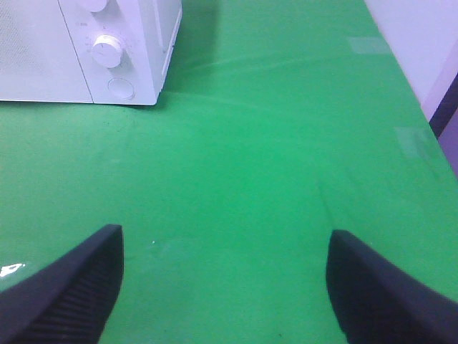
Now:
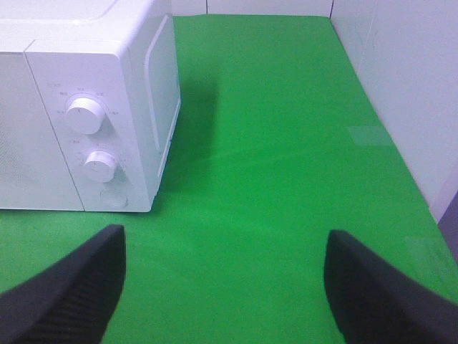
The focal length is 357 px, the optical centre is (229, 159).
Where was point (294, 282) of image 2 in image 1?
[290, 163]
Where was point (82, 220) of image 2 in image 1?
[91, 112]
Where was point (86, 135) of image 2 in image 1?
[93, 15]
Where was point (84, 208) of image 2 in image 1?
[93, 100]
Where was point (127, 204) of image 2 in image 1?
[133, 96]
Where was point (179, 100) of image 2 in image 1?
[180, 9]
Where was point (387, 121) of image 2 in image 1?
[386, 32]
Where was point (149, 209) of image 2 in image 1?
[154, 102]
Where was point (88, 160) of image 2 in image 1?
[95, 43]
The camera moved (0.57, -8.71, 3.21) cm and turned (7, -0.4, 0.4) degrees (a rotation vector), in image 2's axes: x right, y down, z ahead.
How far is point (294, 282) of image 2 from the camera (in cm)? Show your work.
Same point in image 1: (290, 163)
Lens distortion: small
Corrected for the turn = (290, 163) rotated by (-7, 0.4, -0.4) degrees = (293, 206)
Parallax in y = 206 - 282 = -76 px
Pixels from centre = 206 - 159 = 47 px
Depth = (focal length * move down - pixels from centre * move ahead) / parallax = (357 * (-8.71) - 47 * 3.21) / (-76) = (-3109.47 - 150.87) / (-76) = -3260.34 / (-76) = 42.9 cm
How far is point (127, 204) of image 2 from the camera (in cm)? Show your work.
Same point in image 1: (133, 96)
Lens distortion: small
Corrected for the turn = (133, 96) rotated by (-7, 0.4, -0.4) degrees = (137, 141)
Parallax in y = 141 - 204 = -63 px
Pixels from centre = 141 - 159 = -18 px
Depth = (focal length * move down - pixels from centre * move ahead) / parallax = (357 * (-8.71) - (-18) * 3.21) / (-63) = (-3109.47 - (-57.78)) / (-63) = -3051.69 / (-63) = 48.4 cm
